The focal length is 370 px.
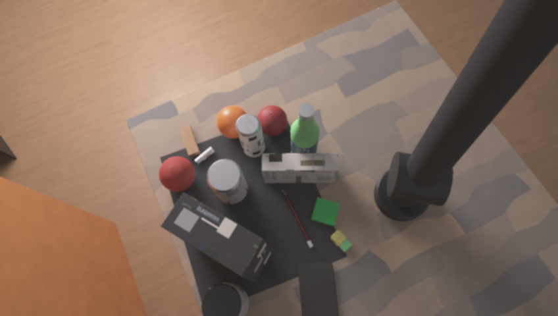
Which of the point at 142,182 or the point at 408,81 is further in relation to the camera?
the point at 142,182

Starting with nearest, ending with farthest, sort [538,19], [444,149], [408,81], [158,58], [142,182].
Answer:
1. [538,19]
2. [444,149]
3. [408,81]
4. [142,182]
5. [158,58]

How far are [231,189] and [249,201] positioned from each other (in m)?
0.111

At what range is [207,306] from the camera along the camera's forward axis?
0.693m

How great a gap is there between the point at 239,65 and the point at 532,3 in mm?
1517

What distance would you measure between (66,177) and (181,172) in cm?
106.7

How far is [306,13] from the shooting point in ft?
6.138

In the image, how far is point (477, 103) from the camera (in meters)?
0.475

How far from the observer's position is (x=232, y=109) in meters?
0.871

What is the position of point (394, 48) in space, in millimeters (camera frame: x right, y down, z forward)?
(310, -294, 996)

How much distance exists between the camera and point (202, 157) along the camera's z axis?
89.3 centimetres

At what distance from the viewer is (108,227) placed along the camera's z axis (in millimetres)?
1442

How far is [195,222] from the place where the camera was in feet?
2.060

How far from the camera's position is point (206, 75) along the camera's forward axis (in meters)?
1.768

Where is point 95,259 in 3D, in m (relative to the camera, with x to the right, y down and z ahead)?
(-0.603, 0.331, 1.217)

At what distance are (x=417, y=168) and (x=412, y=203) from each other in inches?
5.86

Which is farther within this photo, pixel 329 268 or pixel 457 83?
pixel 329 268
